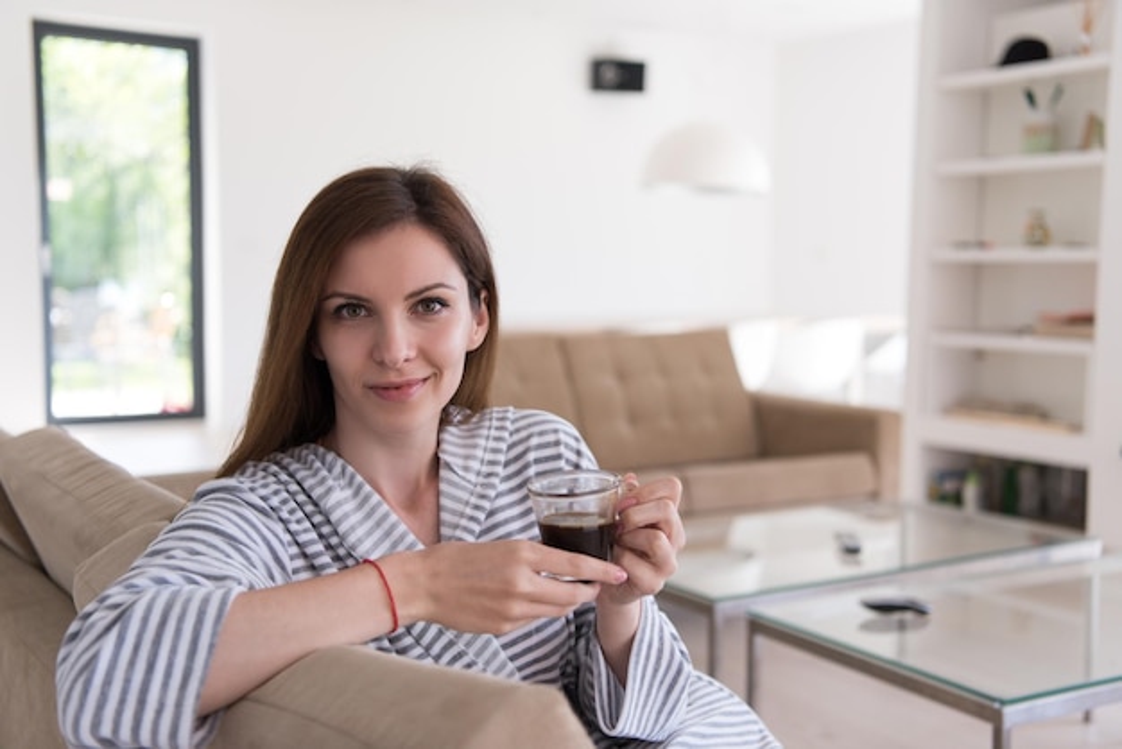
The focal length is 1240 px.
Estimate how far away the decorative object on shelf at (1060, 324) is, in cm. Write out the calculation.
Edge pixels: (1034, 321), (1094, 326)
True span ≈ 20.5 cm
Span in pixels = √((1094 - 1034)² + (326 - 321)²) = 60 px
Depth = focal length · true span / span in pixels = 1240 · 20.5 / 60 = 423.7 cm
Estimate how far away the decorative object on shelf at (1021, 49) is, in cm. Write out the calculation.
Edge pixels: (998, 59), (1051, 51)
True span ≈ 18.9 cm
Span in pixels = √((1051 - 998)² + (59 - 51)²) = 54 px
Depth = focal length · true span / span in pixels = 1240 · 18.9 / 54 = 434.0 cm
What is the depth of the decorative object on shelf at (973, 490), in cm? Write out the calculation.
Edge pixels: (972, 469), (972, 511)
True span ≈ 15.9 cm
Span in pixels = 511 - 469 = 42 px
Depth = focal length · true span / span in pixels = 1240 · 15.9 / 42 = 469.4 cm
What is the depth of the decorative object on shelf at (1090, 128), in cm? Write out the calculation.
Edge pixels: (1093, 111), (1085, 149)
True span ≈ 13.3 cm
Span in pixels = √((1093 - 1085)² + (149 - 111)²) = 39 px
Depth = focal length · true span / span in pixels = 1240 · 13.3 / 39 = 422.9 cm
